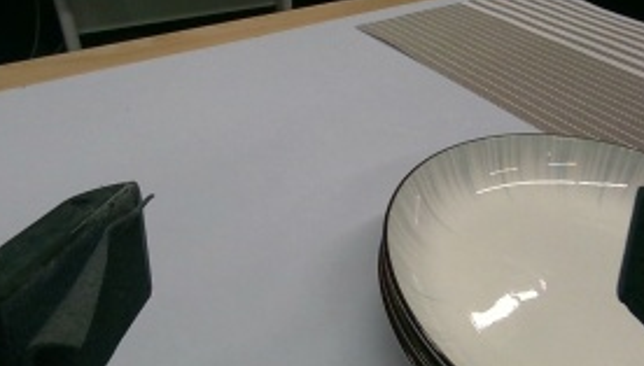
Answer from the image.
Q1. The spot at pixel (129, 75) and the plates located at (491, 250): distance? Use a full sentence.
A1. Measured in 3D, the distance from the spot at pixel (129, 75) to the plates located at (491, 250) is 0.314 metres.

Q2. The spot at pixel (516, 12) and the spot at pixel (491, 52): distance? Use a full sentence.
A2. Measured in 3D, the distance from the spot at pixel (516, 12) to the spot at pixel (491, 52) is 0.122 metres.

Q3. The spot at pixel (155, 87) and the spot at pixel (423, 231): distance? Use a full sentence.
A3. Measured in 3D, the distance from the spot at pixel (155, 87) to the spot at pixel (423, 231) is 0.257 metres.

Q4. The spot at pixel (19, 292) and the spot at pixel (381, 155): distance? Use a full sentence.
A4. Measured in 3D, the distance from the spot at pixel (19, 292) to the spot at pixel (381, 155) is 0.285 metres.

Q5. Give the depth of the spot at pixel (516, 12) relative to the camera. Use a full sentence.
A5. The spot at pixel (516, 12) appears at a camera distance of 0.551 metres.

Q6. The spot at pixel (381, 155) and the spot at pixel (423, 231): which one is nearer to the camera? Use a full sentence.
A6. Between the spot at pixel (381, 155) and the spot at pixel (423, 231), the one closer to the camera is the spot at pixel (423, 231).

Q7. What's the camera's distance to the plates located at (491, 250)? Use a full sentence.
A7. The plates located at (491, 250) has a depth from the camera of 0.248 metres.

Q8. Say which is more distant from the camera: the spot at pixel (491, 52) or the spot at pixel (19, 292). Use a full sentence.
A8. Of the two, the spot at pixel (491, 52) and the spot at pixel (19, 292), the farther is the spot at pixel (491, 52).

